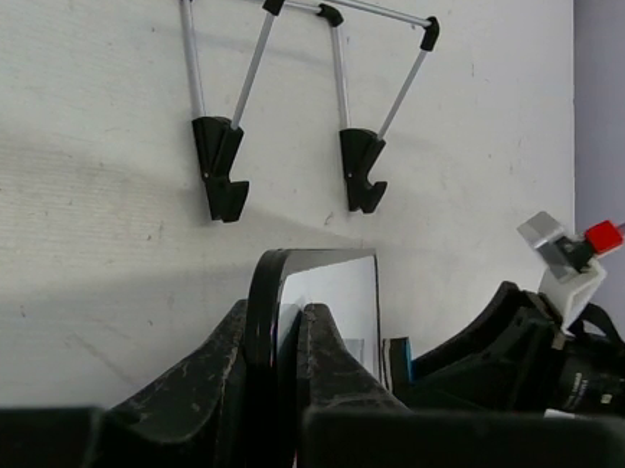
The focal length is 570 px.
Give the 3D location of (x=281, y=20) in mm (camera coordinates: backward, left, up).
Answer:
(-455, 25, 170)

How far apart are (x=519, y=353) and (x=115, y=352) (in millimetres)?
266

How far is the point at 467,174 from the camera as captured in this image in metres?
0.63

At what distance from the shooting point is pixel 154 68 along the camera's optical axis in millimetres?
376

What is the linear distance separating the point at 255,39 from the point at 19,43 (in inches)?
6.85

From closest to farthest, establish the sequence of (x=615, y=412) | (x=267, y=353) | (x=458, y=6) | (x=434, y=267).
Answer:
(x=267, y=353) → (x=615, y=412) → (x=434, y=267) → (x=458, y=6)

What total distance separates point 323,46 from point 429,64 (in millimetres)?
155

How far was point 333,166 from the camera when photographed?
0.49 metres

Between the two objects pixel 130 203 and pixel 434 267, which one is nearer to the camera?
pixel 130 203

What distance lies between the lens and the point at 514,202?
70.4 cm

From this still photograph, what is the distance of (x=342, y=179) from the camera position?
49.4cm

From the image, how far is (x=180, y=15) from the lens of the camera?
39.1 centimetres

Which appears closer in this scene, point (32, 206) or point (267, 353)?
point (267, 353)

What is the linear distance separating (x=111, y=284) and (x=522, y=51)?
0.61 m

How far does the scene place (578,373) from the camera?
387mm

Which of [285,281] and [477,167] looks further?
[477,167]

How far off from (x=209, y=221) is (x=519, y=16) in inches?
21.42

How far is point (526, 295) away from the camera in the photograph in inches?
16.38

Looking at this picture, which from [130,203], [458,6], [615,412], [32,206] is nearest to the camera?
[32,206]

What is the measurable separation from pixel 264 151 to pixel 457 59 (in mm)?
301

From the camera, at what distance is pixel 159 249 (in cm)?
37.2

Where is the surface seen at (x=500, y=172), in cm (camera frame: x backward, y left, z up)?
(-68.4, -22.5, 7.4)

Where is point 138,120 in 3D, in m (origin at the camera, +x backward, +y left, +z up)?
(-0.367, 0.113, 0.074)
